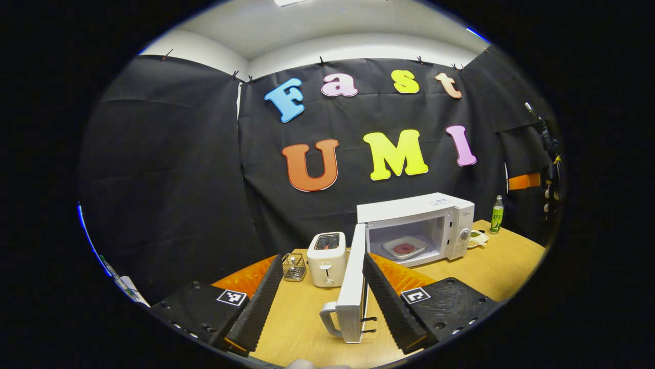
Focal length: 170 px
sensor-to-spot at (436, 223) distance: 46.6cm
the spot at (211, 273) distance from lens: 56.3cm
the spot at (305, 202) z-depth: 84.1cm
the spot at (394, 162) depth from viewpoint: 81.1cm
